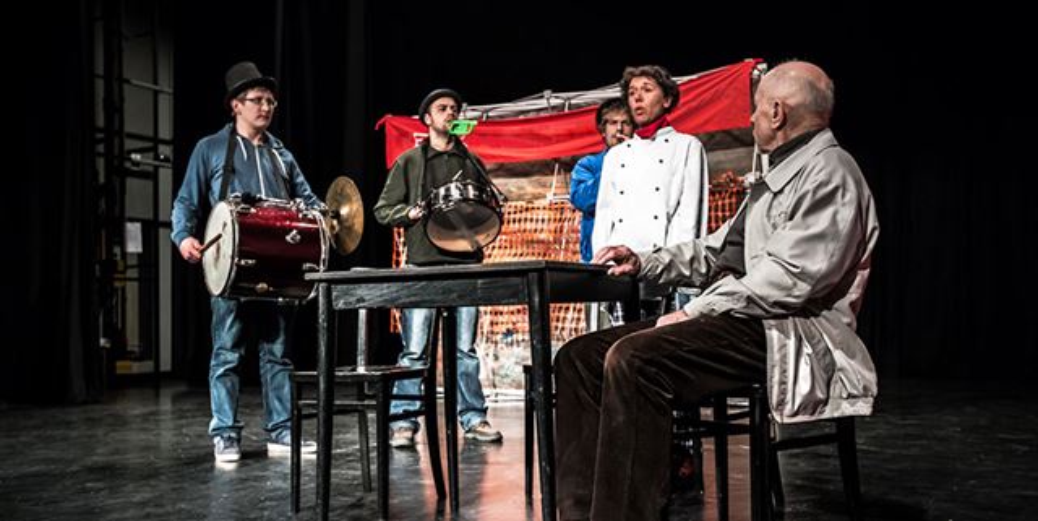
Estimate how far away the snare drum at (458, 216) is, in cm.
376.0
